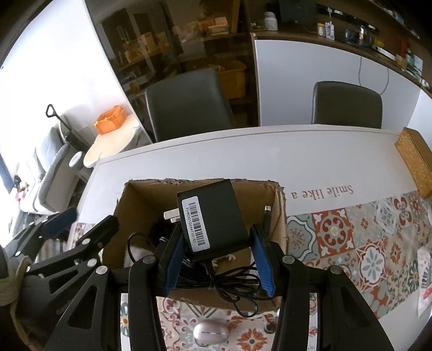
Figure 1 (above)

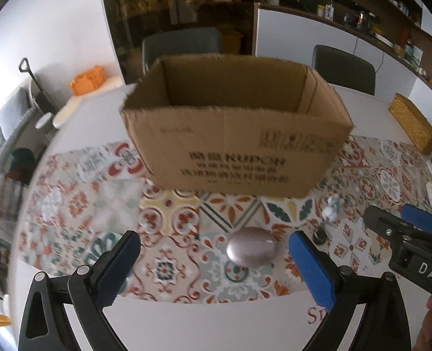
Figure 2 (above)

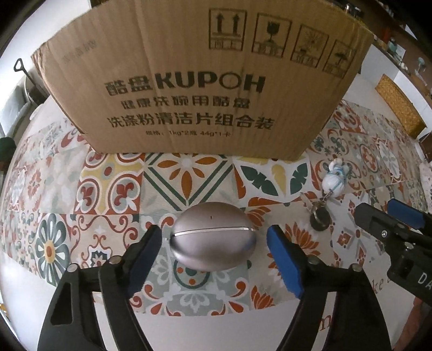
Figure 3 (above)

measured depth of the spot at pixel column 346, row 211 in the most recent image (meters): 0.141
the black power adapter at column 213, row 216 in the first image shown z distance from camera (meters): 0.107
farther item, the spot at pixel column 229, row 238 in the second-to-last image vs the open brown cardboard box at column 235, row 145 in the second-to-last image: spot at pixel column 229, row 238 in the second-to-last image
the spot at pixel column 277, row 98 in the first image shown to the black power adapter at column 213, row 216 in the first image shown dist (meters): 0.941
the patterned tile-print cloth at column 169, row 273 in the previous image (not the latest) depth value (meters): 0.204
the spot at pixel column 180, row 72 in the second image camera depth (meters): 0.251
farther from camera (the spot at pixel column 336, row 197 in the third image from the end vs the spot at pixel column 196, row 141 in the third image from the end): spot at pixel column 196, row 141 in the third image from the end
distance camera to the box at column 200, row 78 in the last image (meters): 0.084
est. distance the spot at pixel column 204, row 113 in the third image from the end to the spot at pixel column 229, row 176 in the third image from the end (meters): 0.478
